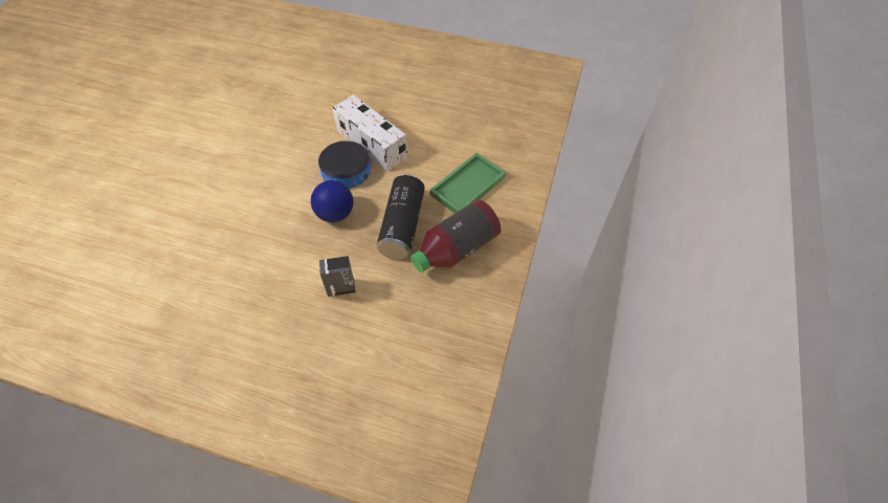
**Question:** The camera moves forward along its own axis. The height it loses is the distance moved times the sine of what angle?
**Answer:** approximately 56°

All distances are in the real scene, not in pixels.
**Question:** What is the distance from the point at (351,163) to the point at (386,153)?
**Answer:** approximately 61 mm

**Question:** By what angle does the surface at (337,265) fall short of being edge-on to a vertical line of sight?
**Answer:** approximately 89°

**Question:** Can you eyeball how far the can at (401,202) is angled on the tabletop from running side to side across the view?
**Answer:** approximately 81°

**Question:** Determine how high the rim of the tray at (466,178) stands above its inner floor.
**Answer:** approximately 8 mm

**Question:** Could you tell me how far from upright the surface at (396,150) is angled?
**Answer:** approximately 0°

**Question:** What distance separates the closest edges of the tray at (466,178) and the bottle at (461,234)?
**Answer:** approximately 18 mm

